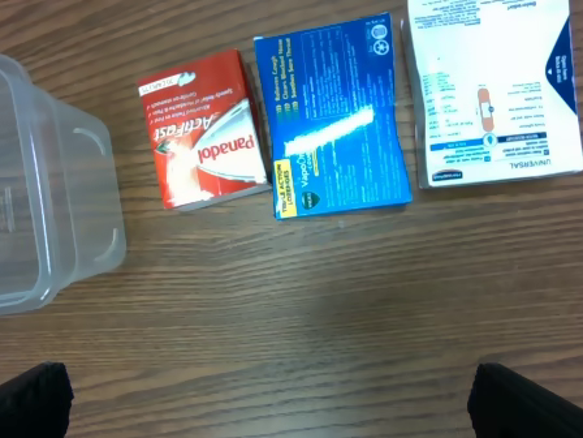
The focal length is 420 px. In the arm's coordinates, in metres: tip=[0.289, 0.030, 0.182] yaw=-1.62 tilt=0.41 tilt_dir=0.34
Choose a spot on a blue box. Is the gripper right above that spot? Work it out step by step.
Blue box: at (332, 115)
Where the gripper would land: (313, 270)
Offset right in the picture ≈ 0.012 m
Offset up in the picture ≈ 0.097 m
Picture right, in the arm's axes = (cos(yaw), sin(yaw)) = (cos(-1.62), sin(-1.62)) = (-0.049, -0.999)
Picture up, in the arm's axes = (-sin(yaw), cos(yaw)) = (0.999, -0.049)
Move = offset right × picture right + offset up × picture up = 0.012 × (-0.049, -0.999) + 0.097 × (0.999, -0.049) = (0.096, -0.017) m
Target = tip + move = (0.289, 0.030) + (0.096, -0.017) = (0.385, 0.013) m
Distance to move = √(0.096² + (-0.017)²) = 0.097 m
Lined up (within 0.02 m)? 0.097 ≥ 0.02, so no
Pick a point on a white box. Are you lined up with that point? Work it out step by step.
White box: at (492, 89)
Where the gripper would land: (313, 270)
Offset right in the picture ≈ 0.098 m
Offset up in the picture ≈ 0.106 m
Picture right, in the arm's axes = (cos(yaw), sin(yaw)) = (cos(-1.62), sin(-1.62)) = (-0.049, -0.999)
Picture up, in the arm's axes = (-sin(yaw), cos(yaw)) = (0.999, -0.049)
Move = offset right × picture right + offset up × picture up = 0.098 × (-0.049, -0.999) + 0.106 × (0.999, -0.049) = (0.101, -0.103) m
Target = tip + move = (0.289, 0.030) + (0.101, -0.103) = (0.390, -0.073) m
Distance to move = √(0.101² + (-0.103)²) = 0.144 m
Lined up (within 0.02 m)? 0.144 ≥ 0.02, so no
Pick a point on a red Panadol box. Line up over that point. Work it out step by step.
Red Panadol box: at (204, 131)
Where the gripper would land: (313, 270)
Offset right in the picture ≈ -0.066 m
Offset up in the picture ≈ 0.090 m
Picture right, in the arm's axes = (cos(yaw), sin(yaw)) = (cos(-1.62), sin(-1.62)) = (-0.049, -0.999)
Picture up, in the arm's axes = (-sin(yaw), cos(yaw)) = (0.999, -0.049)
Move = offset right × picture right + offset up × picture up = -0.066 × (-0.049, -0.999) + 0.090 × (0.999, -0.049) = (0.093, 0.062) m
Target = tip + move = (0.289, 0.030) + (0.093, 0.062) = (0.382, 0.092) m
Distance to move = √(0.093² + 0.062²) = 0.112 m
Lined up before moving (within 0.02 m)? 0.112 ≥ 0.02, so no
